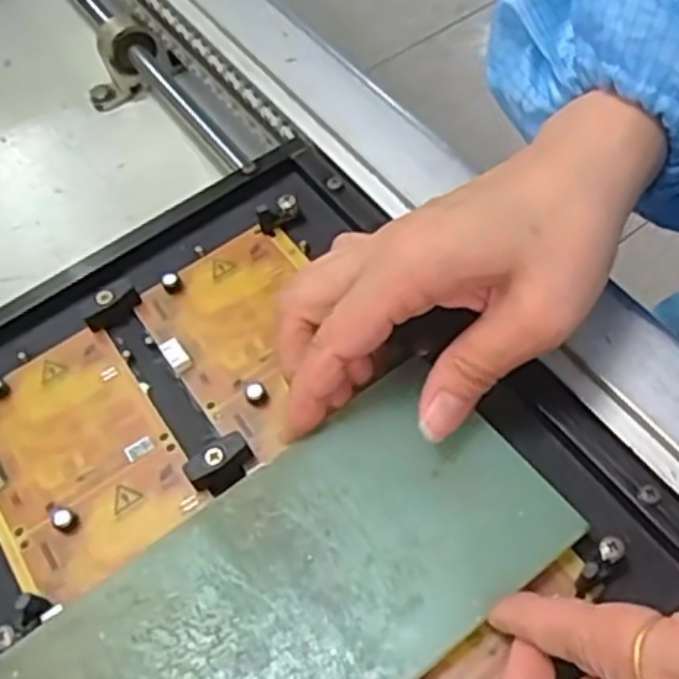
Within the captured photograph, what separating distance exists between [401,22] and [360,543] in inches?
55.10

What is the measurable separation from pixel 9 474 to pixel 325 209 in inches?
6.77

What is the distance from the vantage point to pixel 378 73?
145.6cm

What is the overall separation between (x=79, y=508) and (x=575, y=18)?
254 millimetres

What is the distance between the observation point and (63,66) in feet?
2.072

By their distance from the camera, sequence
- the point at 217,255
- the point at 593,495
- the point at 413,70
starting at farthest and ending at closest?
the point at 413,70 > the point at 217,255 > the point at 593,495

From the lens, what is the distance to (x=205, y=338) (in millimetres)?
347

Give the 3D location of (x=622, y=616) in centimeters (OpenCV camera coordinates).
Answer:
(7.5, 7.3, 21.3)

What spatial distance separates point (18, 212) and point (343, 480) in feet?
1.182

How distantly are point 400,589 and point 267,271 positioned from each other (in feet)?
0.509

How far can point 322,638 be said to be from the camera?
263 mm

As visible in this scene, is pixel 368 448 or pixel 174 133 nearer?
pixel 368 448

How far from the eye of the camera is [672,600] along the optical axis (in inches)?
10.38

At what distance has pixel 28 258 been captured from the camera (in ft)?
1.730

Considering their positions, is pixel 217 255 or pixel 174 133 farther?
pixel 174 133

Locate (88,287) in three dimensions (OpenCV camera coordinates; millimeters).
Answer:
(-109, -23, 369)

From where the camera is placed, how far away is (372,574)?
0.891ft

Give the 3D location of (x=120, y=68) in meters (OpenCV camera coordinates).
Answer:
(-0.151, -0.191, 0.583)

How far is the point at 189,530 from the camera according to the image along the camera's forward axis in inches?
11.36

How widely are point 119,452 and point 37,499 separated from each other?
0.111 ft

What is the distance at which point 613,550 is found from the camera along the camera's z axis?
10.39 inches

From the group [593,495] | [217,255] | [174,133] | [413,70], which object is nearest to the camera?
[593,495]
